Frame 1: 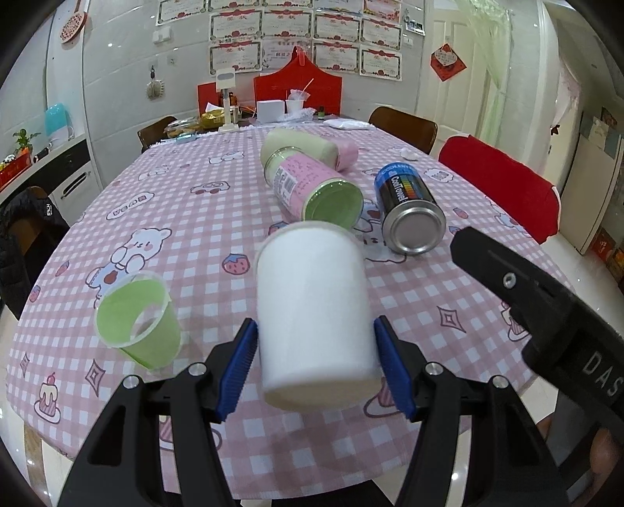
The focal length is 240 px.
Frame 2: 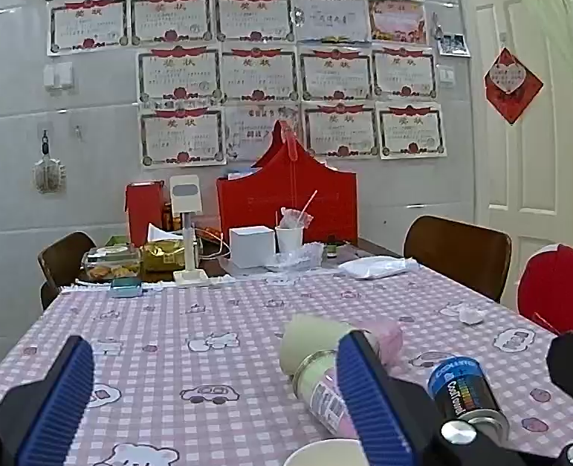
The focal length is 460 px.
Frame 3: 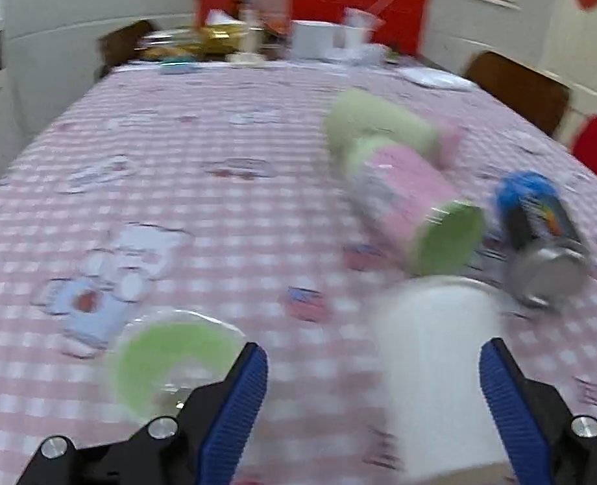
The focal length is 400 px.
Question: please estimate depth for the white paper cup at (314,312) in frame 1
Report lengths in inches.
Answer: 3.9

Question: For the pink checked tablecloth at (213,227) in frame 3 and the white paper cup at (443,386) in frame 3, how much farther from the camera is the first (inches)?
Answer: 6.7

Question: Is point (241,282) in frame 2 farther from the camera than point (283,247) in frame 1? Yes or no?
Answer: yes

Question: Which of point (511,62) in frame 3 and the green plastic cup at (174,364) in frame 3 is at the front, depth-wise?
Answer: green plastic cup at (174,364) in frame 3

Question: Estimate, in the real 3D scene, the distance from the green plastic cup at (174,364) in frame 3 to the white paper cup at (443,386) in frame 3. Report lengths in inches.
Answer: 5.3

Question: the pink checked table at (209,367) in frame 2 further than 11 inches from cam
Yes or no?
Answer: yes

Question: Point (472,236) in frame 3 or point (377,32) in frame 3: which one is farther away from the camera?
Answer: point (377,32) in frame 3

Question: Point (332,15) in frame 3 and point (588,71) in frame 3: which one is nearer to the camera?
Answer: point (332,15) in frame 3

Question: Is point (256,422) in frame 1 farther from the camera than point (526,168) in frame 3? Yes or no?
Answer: no

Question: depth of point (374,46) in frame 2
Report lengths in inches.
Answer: 59.9

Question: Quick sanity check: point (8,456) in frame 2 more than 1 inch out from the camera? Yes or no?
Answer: yes

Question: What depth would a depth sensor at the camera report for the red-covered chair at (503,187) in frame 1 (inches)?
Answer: 19.1

